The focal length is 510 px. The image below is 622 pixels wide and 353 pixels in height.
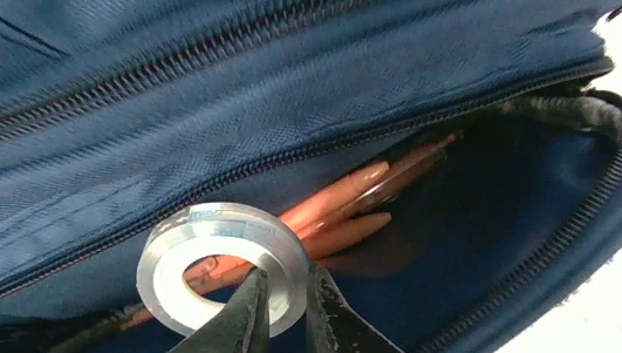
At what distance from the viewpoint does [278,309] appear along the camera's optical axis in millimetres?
138

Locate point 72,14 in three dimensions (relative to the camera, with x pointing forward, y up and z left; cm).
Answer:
(8.9, 2.8, 4.2)

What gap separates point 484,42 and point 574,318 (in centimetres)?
32.3

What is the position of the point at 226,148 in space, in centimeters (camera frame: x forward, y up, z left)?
(12.2, 0.7, 2.0)

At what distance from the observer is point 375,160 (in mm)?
178

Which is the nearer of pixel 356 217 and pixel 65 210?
pixel 65 210

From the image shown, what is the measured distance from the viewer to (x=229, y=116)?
0.111m

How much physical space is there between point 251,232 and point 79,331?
119mm

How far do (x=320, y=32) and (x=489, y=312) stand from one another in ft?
0.266

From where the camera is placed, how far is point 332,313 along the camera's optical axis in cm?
10.1

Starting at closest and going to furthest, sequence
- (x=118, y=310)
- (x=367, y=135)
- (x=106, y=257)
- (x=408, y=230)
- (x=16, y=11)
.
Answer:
(x=16, y=11), (x=367, y=135), (x=106, y=257), (x=408, y=230), (x=118, y=310)

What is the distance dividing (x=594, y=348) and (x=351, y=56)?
1.164 feet

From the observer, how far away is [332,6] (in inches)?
3.86

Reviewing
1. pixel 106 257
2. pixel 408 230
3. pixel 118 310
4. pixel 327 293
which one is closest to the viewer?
pixel 327 293

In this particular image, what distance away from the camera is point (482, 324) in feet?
0.417

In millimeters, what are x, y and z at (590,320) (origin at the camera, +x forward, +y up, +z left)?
(366, -105, -203)

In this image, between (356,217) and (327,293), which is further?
(356,217)

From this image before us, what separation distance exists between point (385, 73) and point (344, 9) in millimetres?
21

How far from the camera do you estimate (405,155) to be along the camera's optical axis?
0.606ft

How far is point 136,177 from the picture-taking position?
12.3cm

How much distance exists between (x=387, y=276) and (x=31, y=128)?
0.112m

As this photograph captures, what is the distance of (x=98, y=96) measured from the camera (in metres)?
0.100

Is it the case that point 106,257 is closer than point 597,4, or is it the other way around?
point 597,4
